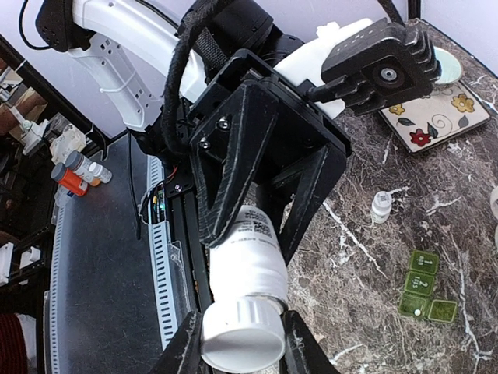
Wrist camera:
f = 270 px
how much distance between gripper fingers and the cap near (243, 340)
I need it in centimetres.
2.0 cm

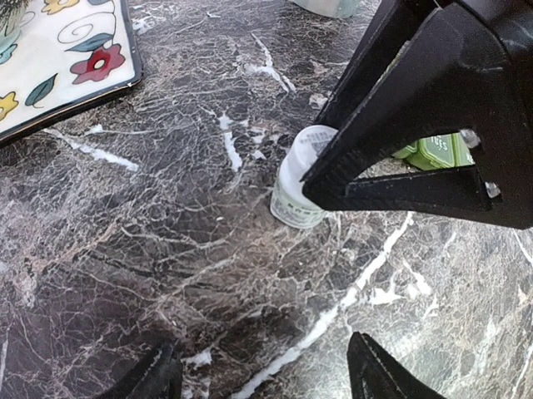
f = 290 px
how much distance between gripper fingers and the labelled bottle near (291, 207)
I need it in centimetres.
6.2 cm

